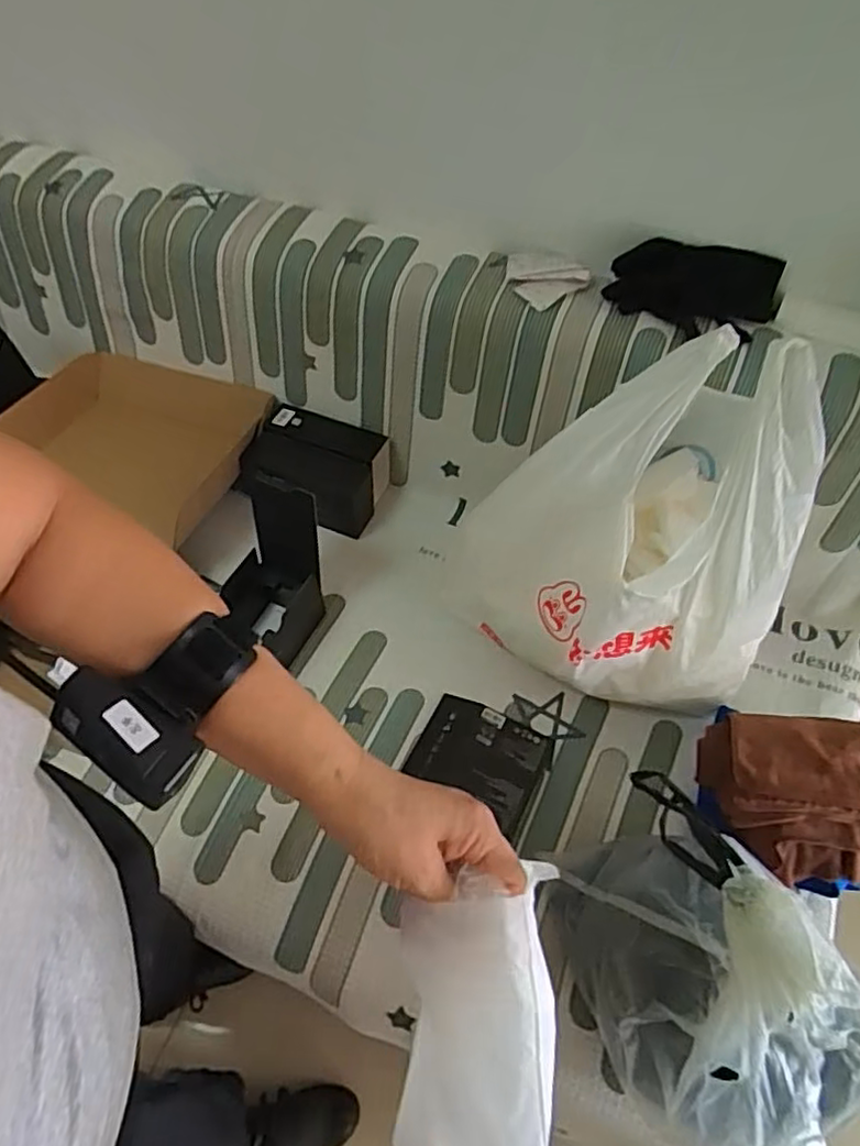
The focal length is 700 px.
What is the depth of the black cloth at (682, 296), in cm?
84.8
